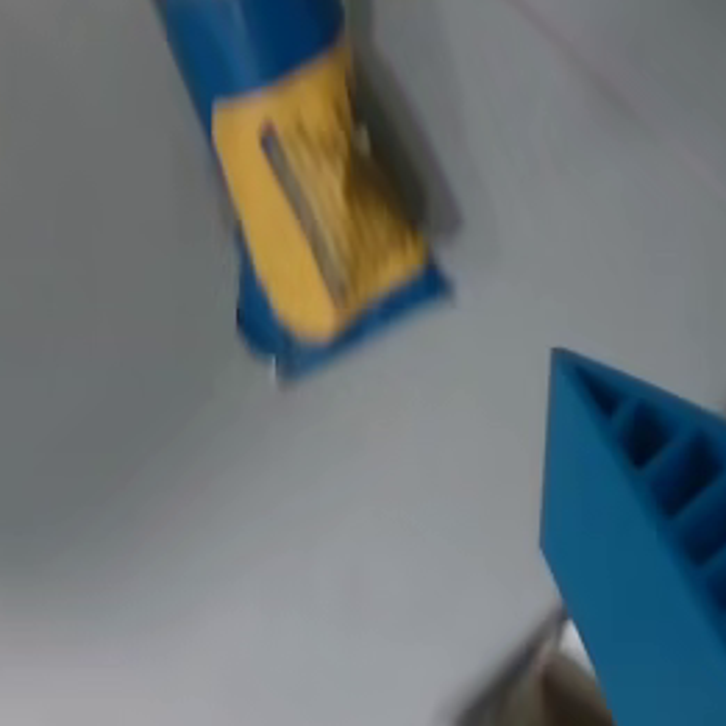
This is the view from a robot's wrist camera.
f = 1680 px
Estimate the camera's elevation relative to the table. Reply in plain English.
The camera is at 32.1 cm.
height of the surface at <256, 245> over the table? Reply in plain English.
Its height is 2.7 cm.
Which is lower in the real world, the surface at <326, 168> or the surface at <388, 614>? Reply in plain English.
It's the surface at <388, 614>.
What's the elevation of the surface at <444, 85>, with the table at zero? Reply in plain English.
It's 0.0 cm up.
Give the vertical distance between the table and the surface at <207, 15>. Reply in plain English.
Its height is 3.1 cm.
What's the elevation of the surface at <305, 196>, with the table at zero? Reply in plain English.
Its height is 3.2 cm.
